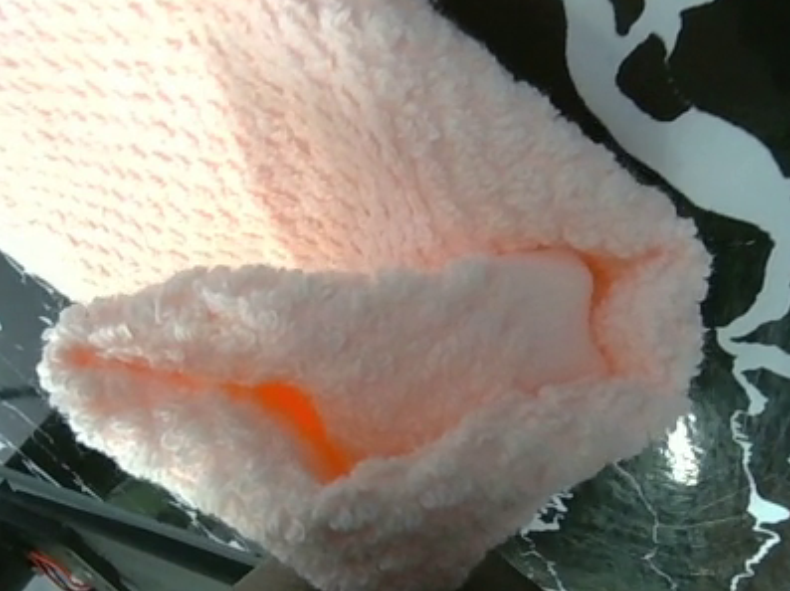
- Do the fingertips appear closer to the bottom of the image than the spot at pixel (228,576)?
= no
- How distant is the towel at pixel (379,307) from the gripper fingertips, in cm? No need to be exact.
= 6
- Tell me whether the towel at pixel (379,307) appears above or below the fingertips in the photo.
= above
